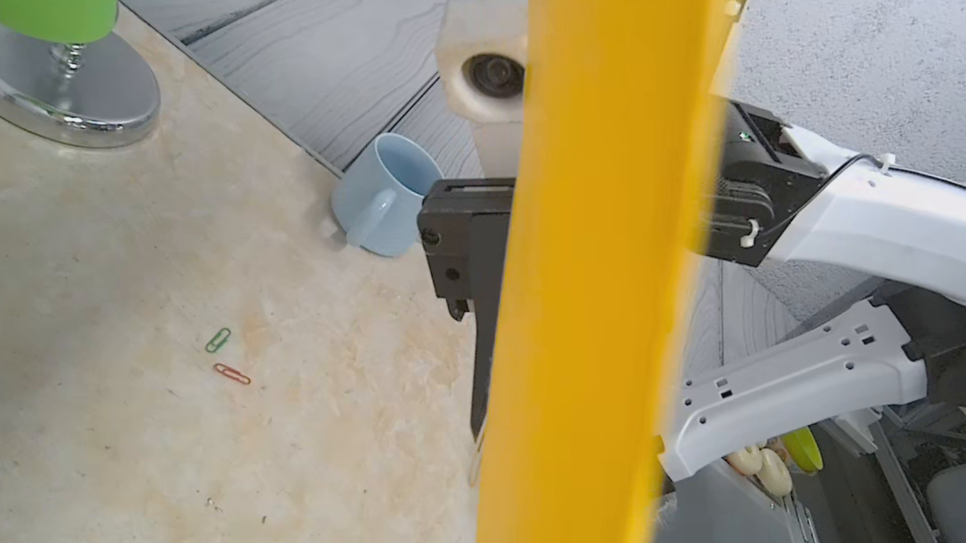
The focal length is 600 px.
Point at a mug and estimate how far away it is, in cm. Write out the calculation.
Position in the image: (395, 171)
Edge pixels: (363, 247), (405, 138)
Span in the image = √((405 − 363)² + (247 − 138)²) = 117 px
Actual span ≈ 12.2 cm
Depth = focal length × actual span ÷ span in the image = 600 × 12.2 ÷ 117 = 62.6 cm
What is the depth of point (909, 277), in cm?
36.5
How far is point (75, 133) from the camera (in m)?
0.471
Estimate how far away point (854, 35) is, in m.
0.606
